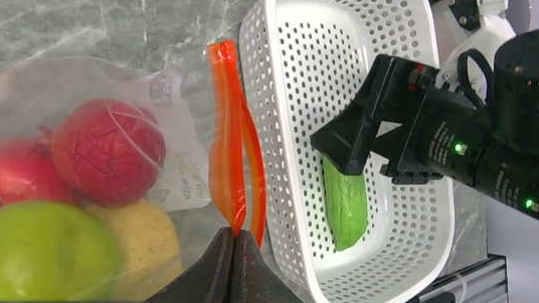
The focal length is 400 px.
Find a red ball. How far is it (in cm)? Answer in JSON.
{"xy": [109, 148], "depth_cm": 28.0}
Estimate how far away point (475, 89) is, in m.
0.315
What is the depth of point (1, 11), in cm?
28.4
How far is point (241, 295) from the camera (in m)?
0.085
